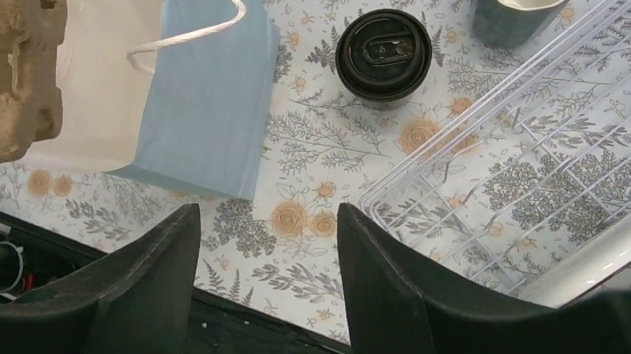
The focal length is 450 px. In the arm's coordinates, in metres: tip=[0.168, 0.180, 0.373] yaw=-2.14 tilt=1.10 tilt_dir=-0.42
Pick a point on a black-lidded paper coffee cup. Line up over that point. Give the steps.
Black-lidded paper coffee cup: pixel (383, 49)
Going straight down, the gripper lands at: (364, 241)
Error right in the image ≈ 0.033 m
Error up in the image ≈ 0.172 m
Image right, in the arm's axes = (cos(yaw), sin(yaw)) = (cos(-2.14), sin(-2.14)) = (-0.539, -0.842)
Image up, in the arm's axes = (-sin(yaw), cos(yaw)) = (0.842, -0.539)
Move = error right × image right + error up × image up = 0.033 × (-0.539, -0.842) + 0.172 × (0.842, -0.539) = (0.127, -0.120) m
Goal = tip + move = (0.168, 0.180) + (0.127, -0.120) = (0.295, 0.060) m
Distance to move = √(0.127² + (-0.120)²) = 0.175 m
Lined up before the move (within 0.02 m)? 0.175 ≥ 0.02, so no
